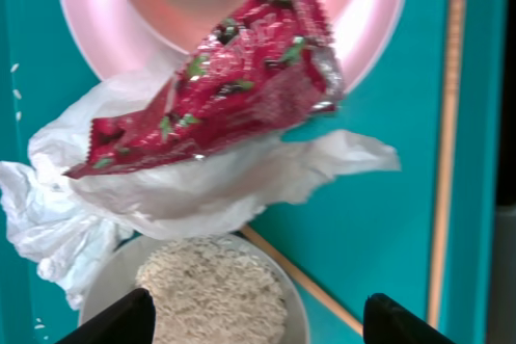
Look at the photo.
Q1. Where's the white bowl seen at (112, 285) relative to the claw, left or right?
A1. left

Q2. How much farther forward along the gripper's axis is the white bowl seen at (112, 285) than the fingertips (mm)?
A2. 72

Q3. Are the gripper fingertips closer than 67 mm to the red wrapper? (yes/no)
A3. no

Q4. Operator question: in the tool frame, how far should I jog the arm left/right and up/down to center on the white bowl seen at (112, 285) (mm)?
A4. left 81, down 57

